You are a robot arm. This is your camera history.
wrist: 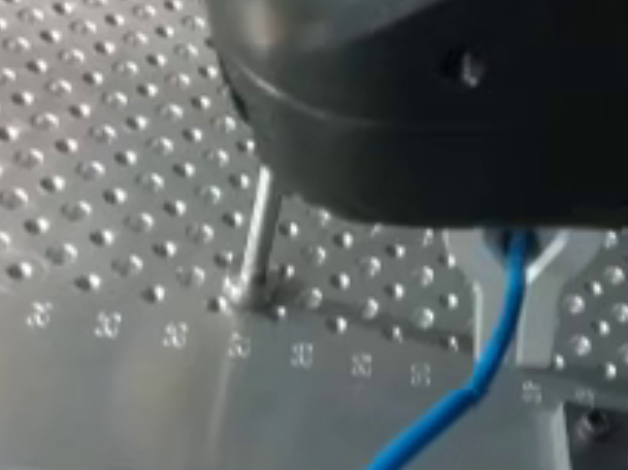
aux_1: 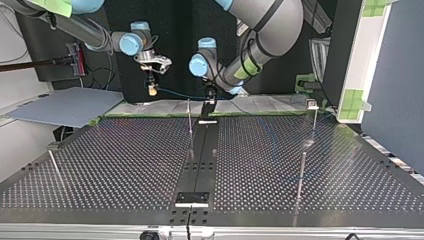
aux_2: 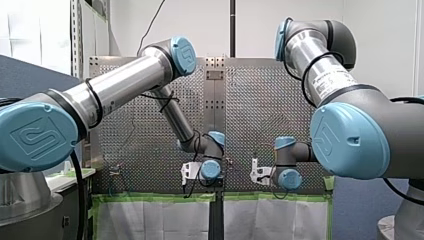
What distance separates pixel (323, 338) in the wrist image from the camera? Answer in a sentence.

Measured from the camera, pixel (323, 338) in the wrist image is 0.31 meters away.

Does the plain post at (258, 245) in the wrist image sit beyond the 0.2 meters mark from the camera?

Yes.

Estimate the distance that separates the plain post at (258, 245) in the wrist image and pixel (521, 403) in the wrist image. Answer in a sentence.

The plain post at (258, 245) in the wrist image and pixel (521, 403) in the wrist image are 0.10 meters apart.

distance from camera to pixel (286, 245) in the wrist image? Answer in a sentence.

Relative to the camera, pixel (286, 245) in the wrist image sits at a depth of 0.34 meters.

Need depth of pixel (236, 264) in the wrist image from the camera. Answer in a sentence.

Pixel (236, 264) in the wrist image appears at a camera distance of 0.33 meters.

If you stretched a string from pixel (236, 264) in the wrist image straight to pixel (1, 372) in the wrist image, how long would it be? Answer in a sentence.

The vector from pixel (236, 264) in the wrist image to pixel (1, 372) in the wrist image has a length of 0.08 meters.

